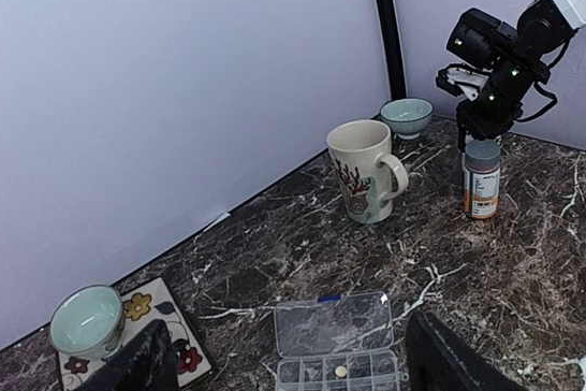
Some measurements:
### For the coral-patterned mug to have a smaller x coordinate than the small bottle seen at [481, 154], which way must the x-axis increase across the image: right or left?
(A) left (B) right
(B)

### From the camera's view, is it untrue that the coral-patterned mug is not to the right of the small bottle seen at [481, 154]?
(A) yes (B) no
(B)

